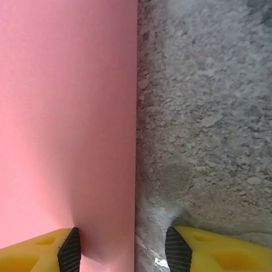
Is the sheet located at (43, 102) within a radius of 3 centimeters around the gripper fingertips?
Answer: No
